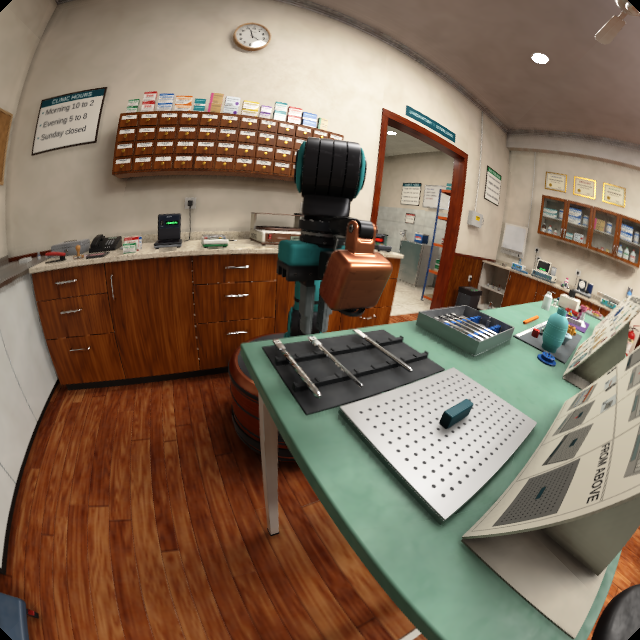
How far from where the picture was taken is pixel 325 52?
58.62 inches

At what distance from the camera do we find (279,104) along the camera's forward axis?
56.84 inches

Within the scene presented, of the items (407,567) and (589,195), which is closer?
(407,567)

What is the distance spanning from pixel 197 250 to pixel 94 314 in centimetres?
72.2

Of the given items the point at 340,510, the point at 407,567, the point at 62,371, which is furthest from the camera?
the point at 62,371

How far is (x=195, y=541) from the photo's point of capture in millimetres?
680

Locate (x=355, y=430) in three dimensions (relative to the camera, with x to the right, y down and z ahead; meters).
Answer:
(0.045, 0.139, 0.315)

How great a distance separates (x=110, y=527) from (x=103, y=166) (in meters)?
2.073

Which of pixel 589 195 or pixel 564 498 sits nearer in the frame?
pixel 564 498

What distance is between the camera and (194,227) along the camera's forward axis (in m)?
1.706

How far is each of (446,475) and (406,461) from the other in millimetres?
50

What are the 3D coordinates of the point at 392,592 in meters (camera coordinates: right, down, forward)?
(0.061, 0.230, 0.135)

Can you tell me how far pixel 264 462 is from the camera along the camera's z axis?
59.0 centimetres

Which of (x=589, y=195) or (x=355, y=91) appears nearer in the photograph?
(x=355, y=91)

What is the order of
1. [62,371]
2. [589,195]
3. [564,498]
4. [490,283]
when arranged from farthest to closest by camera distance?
[490,283] → [589,195] → [62,371] → [564,498]

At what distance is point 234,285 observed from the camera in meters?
1.502

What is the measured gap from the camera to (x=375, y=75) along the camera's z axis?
1762 millimetres

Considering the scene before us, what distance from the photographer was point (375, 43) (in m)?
1.586

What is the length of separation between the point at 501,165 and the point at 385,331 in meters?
4.469

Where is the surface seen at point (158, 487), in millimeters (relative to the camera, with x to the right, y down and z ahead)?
(-704, 730, 856)

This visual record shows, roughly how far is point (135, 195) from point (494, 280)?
4933mm

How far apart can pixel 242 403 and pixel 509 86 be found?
4103mm

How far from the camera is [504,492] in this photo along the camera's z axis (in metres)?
0.209
